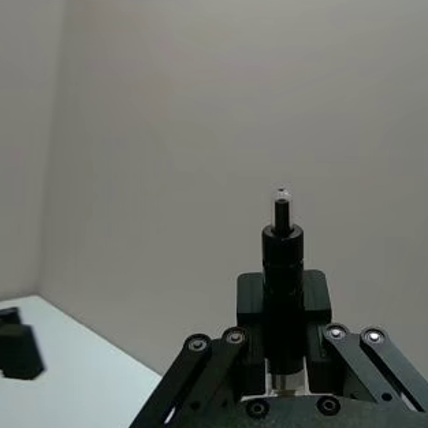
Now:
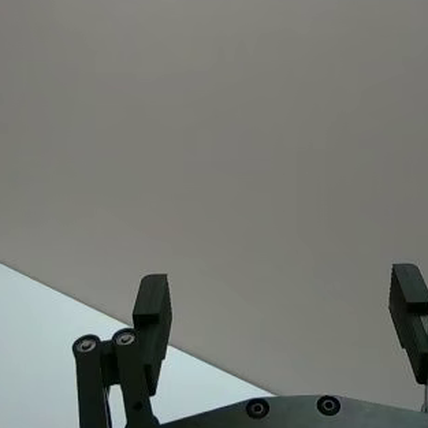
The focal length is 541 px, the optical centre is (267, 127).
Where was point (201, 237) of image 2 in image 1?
hidden
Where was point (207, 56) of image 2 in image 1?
[279, 173]
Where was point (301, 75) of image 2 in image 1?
[358, 196]
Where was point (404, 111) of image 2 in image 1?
out of view
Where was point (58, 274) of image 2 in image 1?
[145, 350]
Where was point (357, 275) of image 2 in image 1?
hidden
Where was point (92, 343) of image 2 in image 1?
on the gripper
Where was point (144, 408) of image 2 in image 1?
on the gripper
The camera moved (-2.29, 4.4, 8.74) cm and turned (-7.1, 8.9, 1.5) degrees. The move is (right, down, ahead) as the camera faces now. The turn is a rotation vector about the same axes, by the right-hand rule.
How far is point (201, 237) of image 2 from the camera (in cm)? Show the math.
Same point in image 1: hidden, so can't triangulate
Depth ≈ 53.8 cm
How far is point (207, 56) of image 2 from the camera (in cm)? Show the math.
Same point in image 1: (279, 173)
Lens distortion: small
Without the rotation = (279, 173) rotated by (7.1, -8.9, -1.5) degrees = (195, 107)
Shift in y = 107 − 56 = 51 px
Pixels from centre = 107 − 127 = -20 px
Depth = (focal length × move down − pixels from centre × move ahead) ÷ shift = (541 × 4.4 − (-20) × 8.74) ÷ 51 = (2380.4 − (-174.8)) ÷ 51 = 2555.2 ÷ 51 = 50.1 cm
